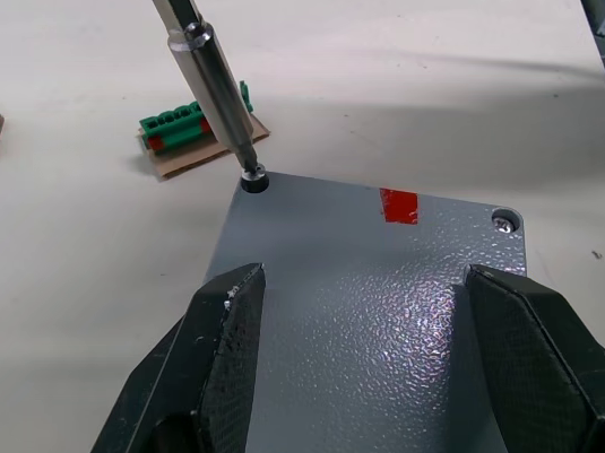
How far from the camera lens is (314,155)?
0.700 ft

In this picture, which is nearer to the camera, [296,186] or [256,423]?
[256,423]

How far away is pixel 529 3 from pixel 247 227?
29.0cm

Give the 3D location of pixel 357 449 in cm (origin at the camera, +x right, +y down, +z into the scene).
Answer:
(1.1, 4.2, 8.2)

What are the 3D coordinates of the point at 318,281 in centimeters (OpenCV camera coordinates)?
(0.4, 1.3, 10.3)

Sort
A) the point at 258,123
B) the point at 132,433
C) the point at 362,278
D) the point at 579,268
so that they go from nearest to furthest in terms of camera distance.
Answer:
the point at 132,433 < the point at 362,278 < the point at 579,268 < the point at 258,123

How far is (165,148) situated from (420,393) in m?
0.155

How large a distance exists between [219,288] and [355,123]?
0.168 m

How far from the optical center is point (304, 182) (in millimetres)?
118

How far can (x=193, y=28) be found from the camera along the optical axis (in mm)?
86

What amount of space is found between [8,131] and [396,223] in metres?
0.205

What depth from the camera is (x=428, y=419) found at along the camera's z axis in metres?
0.083

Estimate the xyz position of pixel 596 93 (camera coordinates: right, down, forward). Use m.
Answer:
(0.169, -0.077, 0.246)

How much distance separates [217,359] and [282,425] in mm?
32

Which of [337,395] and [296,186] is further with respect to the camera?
[296,186]

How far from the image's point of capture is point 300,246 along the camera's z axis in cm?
10.8

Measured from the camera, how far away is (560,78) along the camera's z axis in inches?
9.94

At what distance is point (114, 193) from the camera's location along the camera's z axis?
0.659 feet

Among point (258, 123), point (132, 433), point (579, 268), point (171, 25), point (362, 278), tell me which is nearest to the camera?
point (132, 433)

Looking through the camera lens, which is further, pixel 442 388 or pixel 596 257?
pixel 596 257

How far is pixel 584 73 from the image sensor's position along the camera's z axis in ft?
0.839

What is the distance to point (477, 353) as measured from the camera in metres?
0.090

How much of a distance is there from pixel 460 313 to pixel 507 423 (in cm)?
2.8
